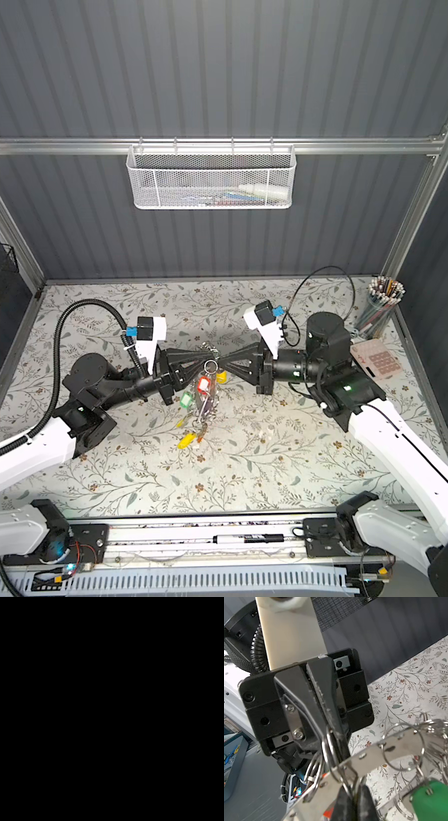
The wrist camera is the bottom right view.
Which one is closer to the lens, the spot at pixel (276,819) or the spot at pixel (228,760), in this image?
The spot at pixel (276,819) is closer to the camera.

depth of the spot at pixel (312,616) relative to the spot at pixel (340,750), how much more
Roughly 4.8 cm farther from the camera.

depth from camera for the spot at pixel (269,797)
Somewhere near 63.5 cm.

